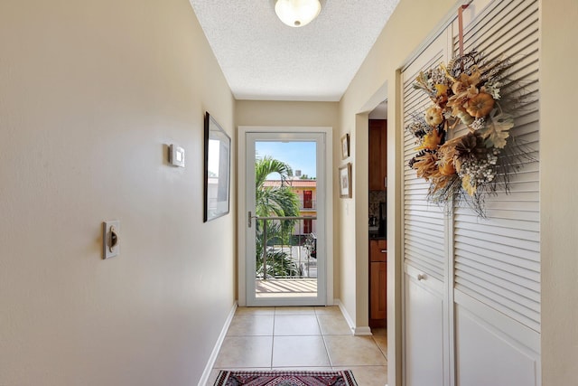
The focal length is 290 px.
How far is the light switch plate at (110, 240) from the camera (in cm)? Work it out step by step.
Edges: (111, 220), (110, 257)
Actual size ~ 11.4 cm
Apparent size = sqrt((111 - 110)**2 + (257 - 220)**2) = 37 px
Distance = focal length * actual size / apparent size = 290 * 11.4 / 37 = 89.4 cm
